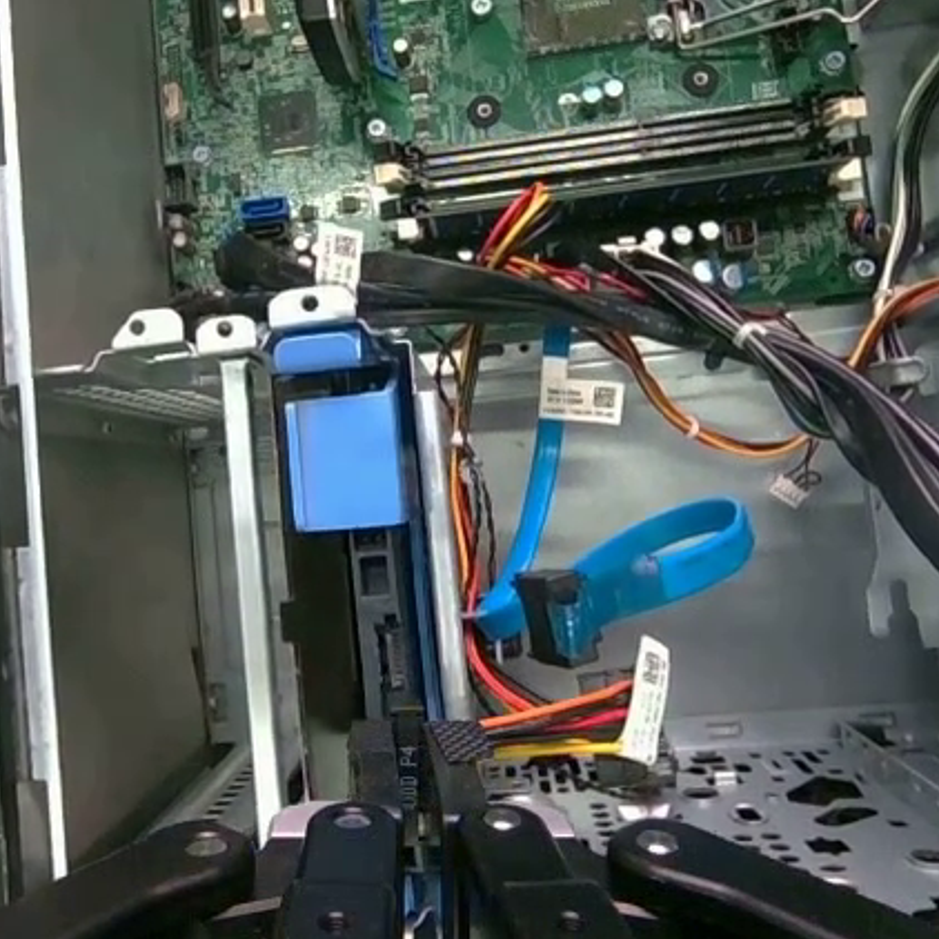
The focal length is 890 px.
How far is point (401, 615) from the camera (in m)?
0.18
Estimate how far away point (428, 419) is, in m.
0.18
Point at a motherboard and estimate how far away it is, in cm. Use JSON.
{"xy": [392, 56], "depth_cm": 32.1}
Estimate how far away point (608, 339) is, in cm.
27.1
